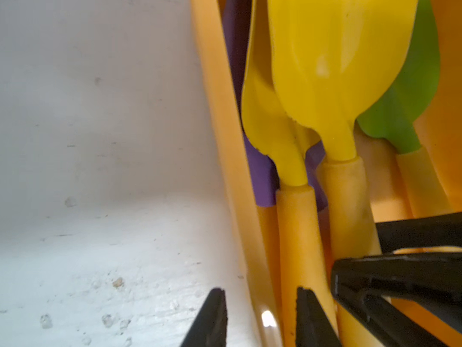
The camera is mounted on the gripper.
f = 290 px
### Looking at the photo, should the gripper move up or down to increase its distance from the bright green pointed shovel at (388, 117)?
down

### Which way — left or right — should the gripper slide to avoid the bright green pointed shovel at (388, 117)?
left

